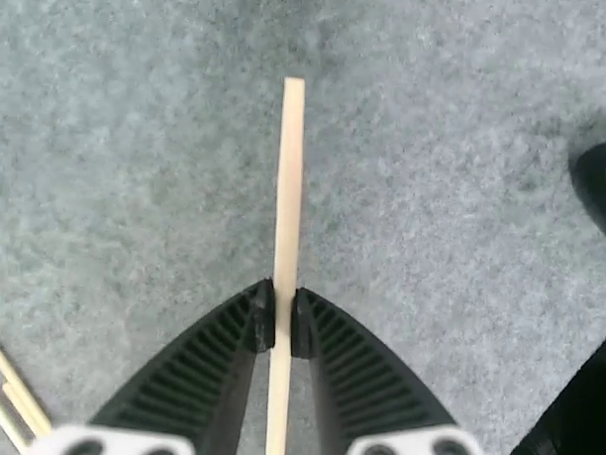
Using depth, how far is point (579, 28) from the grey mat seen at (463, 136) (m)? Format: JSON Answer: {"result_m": 0.084}
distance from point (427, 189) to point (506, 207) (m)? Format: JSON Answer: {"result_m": 0.046}
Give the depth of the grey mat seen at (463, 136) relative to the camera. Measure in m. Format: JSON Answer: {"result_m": 0.254}
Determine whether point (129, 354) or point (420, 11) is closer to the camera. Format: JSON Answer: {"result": "point (420, 11)"}
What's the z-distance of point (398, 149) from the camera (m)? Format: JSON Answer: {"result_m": 0.257}
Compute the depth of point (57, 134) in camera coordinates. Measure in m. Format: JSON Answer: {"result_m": 0.270}
